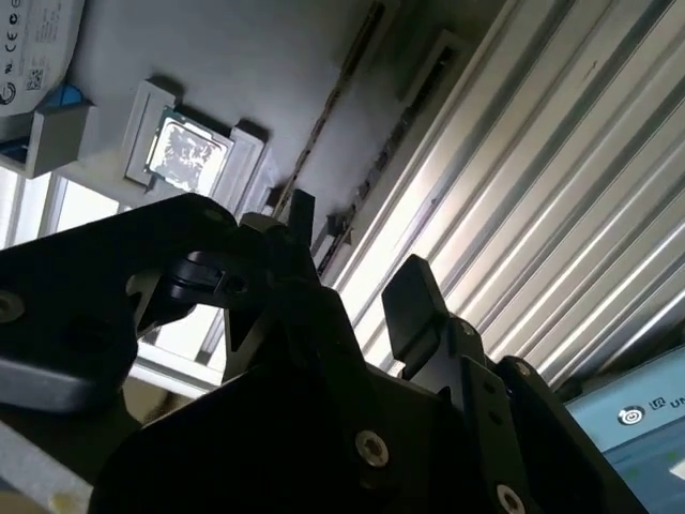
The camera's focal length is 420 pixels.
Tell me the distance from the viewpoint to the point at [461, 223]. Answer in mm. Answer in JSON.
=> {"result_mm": 254}
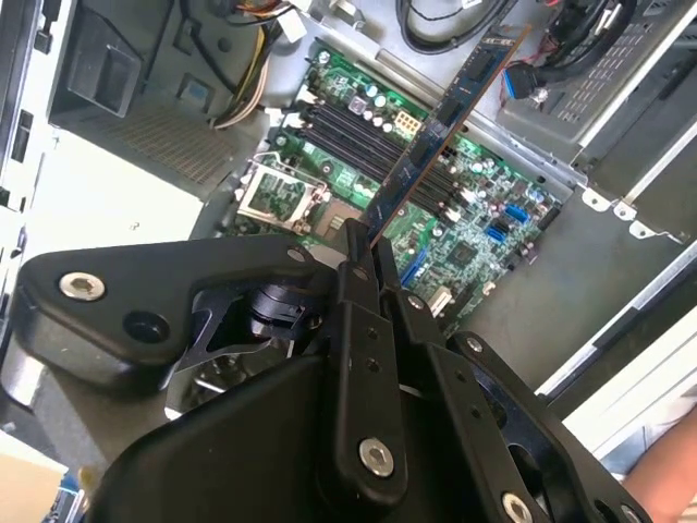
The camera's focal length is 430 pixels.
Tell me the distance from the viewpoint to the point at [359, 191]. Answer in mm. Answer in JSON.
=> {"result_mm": 367}
